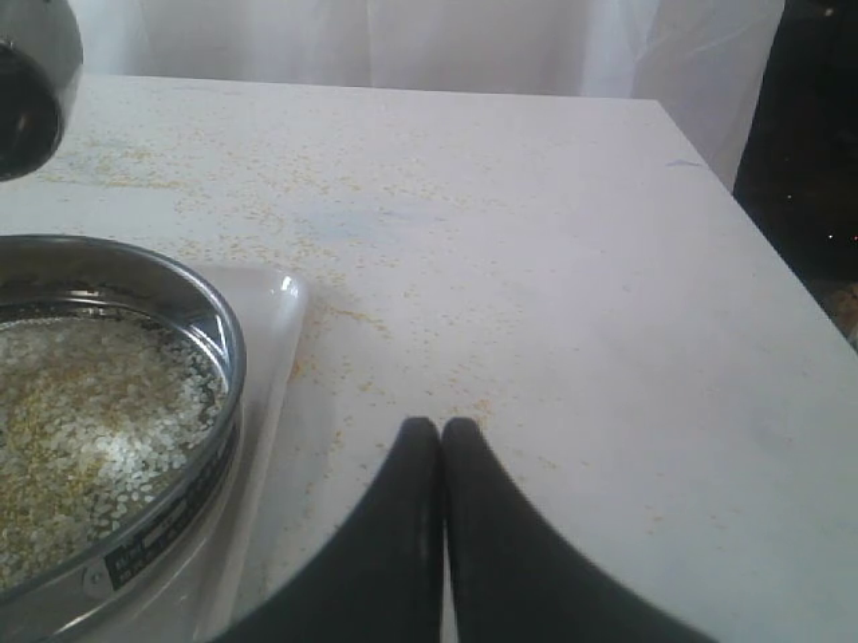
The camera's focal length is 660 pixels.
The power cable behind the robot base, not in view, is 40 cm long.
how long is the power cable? 40 cm
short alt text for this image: Gripper above a crumb-strewn white table beside a round pan of grains.
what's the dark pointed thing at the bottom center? It's the gripper's pair of fingers, close together.
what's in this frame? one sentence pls A wrist-camera view of a pale tabletop scattered with tan crumbs, with a dark-rimmed round pan of grainy material on a light tray at the left and dark gripper fingers at the bottom.
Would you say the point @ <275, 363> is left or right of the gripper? left
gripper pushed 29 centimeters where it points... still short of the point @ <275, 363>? No
